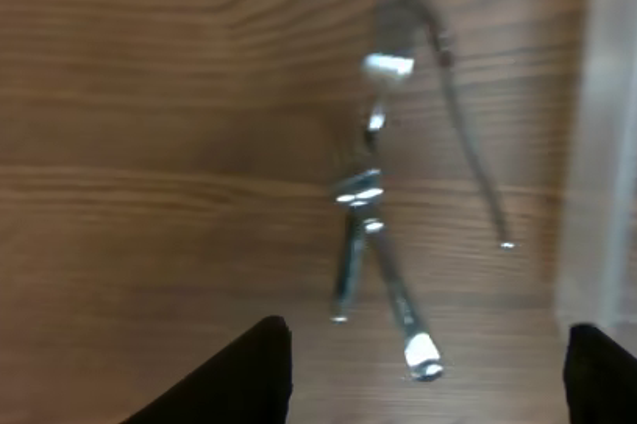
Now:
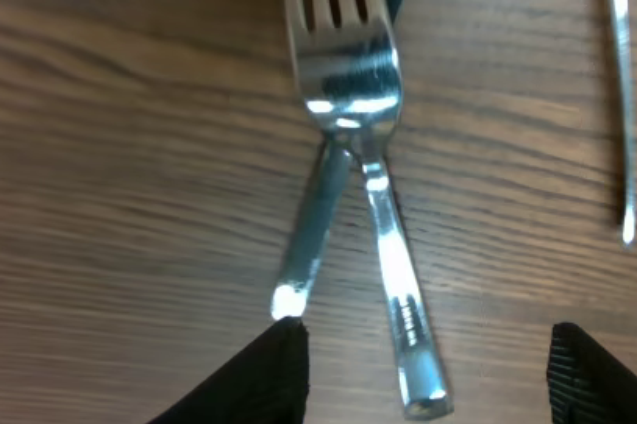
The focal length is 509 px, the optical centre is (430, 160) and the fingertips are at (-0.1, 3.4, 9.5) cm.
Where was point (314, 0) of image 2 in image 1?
[342, 151]
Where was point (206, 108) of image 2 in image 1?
[292, 207]
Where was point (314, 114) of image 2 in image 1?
[342, 202]
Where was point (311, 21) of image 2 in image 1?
[342, 160]
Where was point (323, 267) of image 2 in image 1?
[356, 285]
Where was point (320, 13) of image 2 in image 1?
[346, 156]
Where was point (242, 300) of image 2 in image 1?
[314, 310]
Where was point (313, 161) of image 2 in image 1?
[344, 226]
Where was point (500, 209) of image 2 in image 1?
[441, 240]
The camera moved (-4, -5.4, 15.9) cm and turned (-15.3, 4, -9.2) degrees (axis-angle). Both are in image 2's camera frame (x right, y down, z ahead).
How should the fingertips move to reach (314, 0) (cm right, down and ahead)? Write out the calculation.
In image 1: (342, 151)
Lens distortion: small
Without the rotation = (342, 151) rotated by (15.3, -4, 9.2) degrees = (314, -8)
Parallax in y = -8 − 0 = -8 px, too small to triangulate
Depth ≈ 12.7 cm
Right of the camera = (x − centre x) × depth ÷ focal length = (314 − 430) × 12.7 ÷ 509 = -2.9 cm
Down from the camera = (y − centre y) × depth ÷ focal length = (0 − 160) × 12.7 ÷ 509 = -4.0 cm
From the fingertips = (right, down, depth) − fingertips = (-2.9, -4.0, 12.7) − (-0.1, 3.4, 9.5) = (-2.8, -7.4, 3.2) cm
Between the fingers? no
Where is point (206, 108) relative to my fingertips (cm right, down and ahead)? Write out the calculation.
In image 1: (292, 207)
Lens distortion: small
Without the rotation = (292, 207) rotated by (15.3, -4, 9.2) degrees = (255, 43)
Parallax in y = 43 − 108 = -65 px
Pixels from centre = 43 − 160 = -117 px
Depth = (focal length × move down − pixels from centre × move ahead) ÷ parallax = (509 × (-5.4) − (-117) × 15.9) ÷ (-65) = (-2748.6 − (-1860.3)) ÷ (-65) = -888.3 ÷ (-65) = 13.7 cm
Right of the camera = (x − centre x) × depth ÷ focal length = (206 − 430) × 13.7 ÷ 509 = -6.0 cm
Down from the camera = (y − centre y) × depth ÷ focal length = (108 − 160) × 13.7 ÷ 509 = -1.4 cm
From the fingertips = (right, down, depth) − fingertips = (-6.0, -1.4, 13.7) − (-0.1, 3.4, 9.5) = (-5.9, -4.8, 4.2) cm
Between the fingers? no
